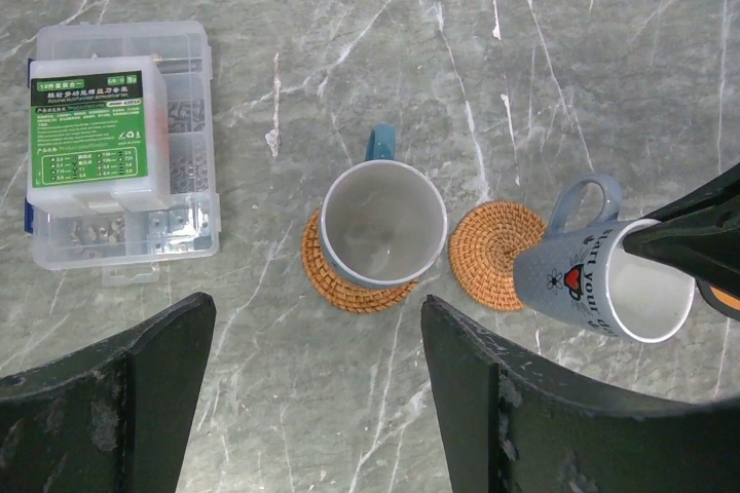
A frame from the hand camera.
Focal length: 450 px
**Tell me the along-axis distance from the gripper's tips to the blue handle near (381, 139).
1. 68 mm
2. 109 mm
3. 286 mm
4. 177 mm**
4

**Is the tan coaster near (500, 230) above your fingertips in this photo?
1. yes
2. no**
1

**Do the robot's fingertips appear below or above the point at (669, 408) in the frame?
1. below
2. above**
2

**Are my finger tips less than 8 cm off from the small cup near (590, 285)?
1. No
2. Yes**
1

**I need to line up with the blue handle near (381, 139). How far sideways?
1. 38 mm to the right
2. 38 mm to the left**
1

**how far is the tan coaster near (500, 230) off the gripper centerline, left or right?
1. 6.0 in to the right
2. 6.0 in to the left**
1

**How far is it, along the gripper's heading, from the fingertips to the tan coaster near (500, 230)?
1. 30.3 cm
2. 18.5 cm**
2

